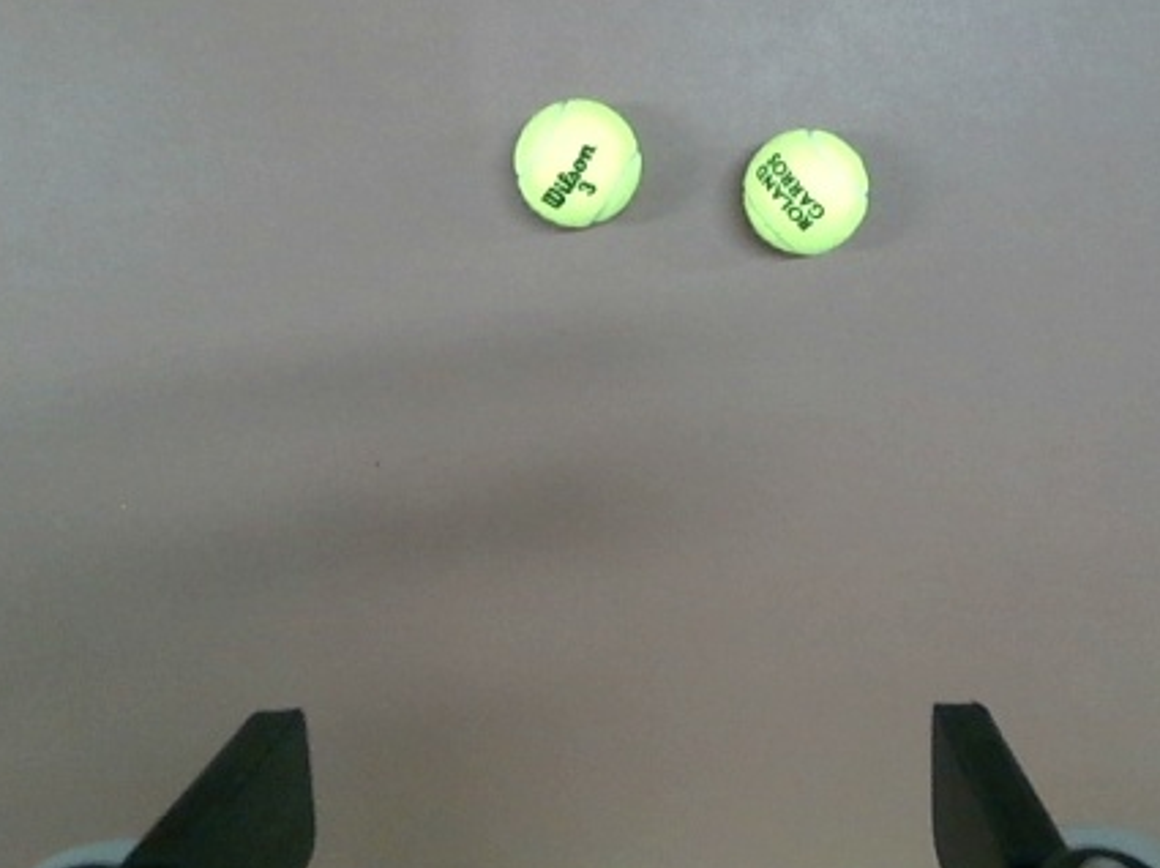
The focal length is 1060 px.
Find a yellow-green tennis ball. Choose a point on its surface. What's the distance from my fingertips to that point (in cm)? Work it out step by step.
Where the fingertips would meet: at (621, 724), depth ≈ 16.4 cm
Yellow-green tennis ball: at (580, 159), depth ≈ 55.1 cm
Ahead = object depth - fingertip depth = 55.1 - 16.4 = 38.7 cm
Right of the fingertips ≈ -4.7 cm
Down from the fingertips ≈ -15.4 cm
Distance = sqrt(ahead^2 + right^2 + down^2) = sqrt(38.7^2 + (-4.7)^2 + (-15.4)^2) = 41.9 cm
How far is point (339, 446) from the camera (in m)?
0.639
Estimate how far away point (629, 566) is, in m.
0.653
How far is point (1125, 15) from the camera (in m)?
0.599
